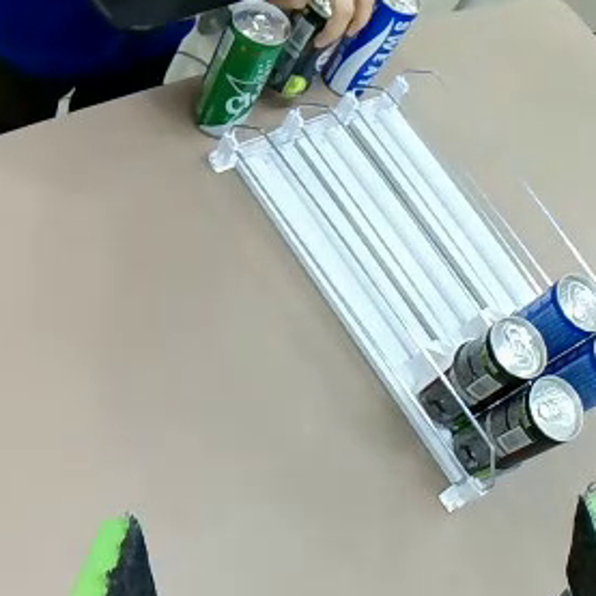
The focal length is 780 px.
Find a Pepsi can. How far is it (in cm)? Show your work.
Position in the image: (569, 313)
Endpoints: (550, 288), (584, 340)
Apparent size = sqrt((584 - 550)^2 + (340 - 288)^2) = 62 px
True size: about 5.0 cm
Distance from the camera = focal length * true size / apparent size = 780 * 5.0 / 62 = 62.9 cm
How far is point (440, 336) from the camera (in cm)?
70.2
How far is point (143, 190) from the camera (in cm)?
65.1
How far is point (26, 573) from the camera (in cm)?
48.8
